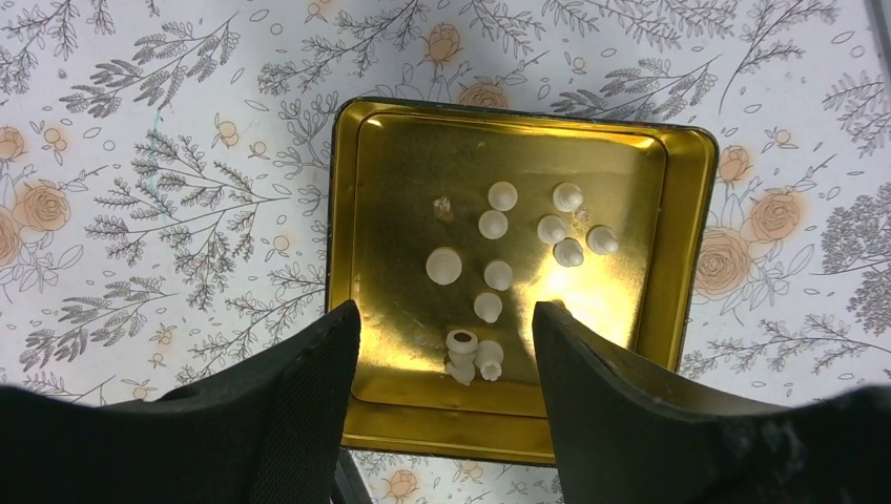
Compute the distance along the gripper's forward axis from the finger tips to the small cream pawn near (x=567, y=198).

8.9 cm.

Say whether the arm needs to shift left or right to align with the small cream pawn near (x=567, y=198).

Right.

